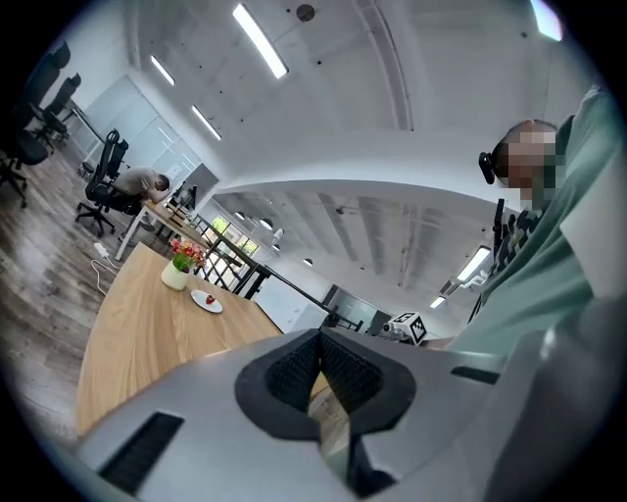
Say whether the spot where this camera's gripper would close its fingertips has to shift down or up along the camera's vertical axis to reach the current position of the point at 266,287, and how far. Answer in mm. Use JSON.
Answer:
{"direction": "down", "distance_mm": 217}

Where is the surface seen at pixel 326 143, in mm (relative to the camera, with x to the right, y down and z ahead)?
(215, -1992, 2343)

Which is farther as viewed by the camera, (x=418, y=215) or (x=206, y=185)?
(x=206, y=185)

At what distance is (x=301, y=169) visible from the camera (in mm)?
2100

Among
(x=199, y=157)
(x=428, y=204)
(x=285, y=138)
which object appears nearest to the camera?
(x=428, y=204)

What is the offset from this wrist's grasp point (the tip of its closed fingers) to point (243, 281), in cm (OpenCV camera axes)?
(-69.2, 22.9, 121.2)

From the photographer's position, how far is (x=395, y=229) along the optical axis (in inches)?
144.91

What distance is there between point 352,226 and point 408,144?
357.6 cm

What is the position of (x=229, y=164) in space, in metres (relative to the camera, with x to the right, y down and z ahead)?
(-3.027, -3.143, 4.376)

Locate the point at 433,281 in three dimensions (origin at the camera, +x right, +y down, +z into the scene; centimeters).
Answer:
(386.3, 96.0, 402.2)

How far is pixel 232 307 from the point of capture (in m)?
0.71

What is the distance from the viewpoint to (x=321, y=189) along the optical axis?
172.8 cm

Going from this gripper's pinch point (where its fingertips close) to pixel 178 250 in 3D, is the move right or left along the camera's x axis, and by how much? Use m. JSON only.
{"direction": "left", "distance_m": 0.500}

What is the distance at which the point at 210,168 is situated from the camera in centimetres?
392.8

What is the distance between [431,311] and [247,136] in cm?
911.7

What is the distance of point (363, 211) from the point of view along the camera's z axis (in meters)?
3.60

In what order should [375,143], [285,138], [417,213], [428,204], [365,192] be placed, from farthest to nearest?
[285,138], [417,213], [375,143], [365,192], [428,204]

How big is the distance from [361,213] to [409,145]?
8.098ft

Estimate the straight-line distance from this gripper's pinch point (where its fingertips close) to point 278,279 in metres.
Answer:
1.03

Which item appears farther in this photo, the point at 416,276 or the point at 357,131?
the point at 416,276

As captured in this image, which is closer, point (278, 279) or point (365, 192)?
point (278, 279)

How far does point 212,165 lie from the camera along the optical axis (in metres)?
3.94

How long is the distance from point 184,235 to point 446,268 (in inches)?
214.52

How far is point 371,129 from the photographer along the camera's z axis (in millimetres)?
1922

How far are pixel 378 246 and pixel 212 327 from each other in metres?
5.13

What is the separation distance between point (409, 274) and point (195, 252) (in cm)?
562.9

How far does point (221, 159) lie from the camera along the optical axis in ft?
13.48
